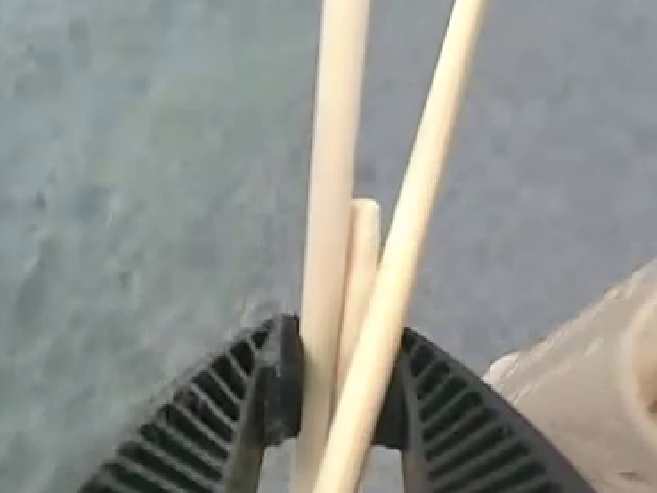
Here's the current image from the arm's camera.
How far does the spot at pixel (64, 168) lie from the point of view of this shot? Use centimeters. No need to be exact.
35cm.

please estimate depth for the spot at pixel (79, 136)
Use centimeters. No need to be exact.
36cm.

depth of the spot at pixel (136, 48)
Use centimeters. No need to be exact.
38cm.

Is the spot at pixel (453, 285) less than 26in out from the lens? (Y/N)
Y.

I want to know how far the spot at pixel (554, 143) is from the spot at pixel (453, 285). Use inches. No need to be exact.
4in.

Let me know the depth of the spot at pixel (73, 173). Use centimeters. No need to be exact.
35cm.

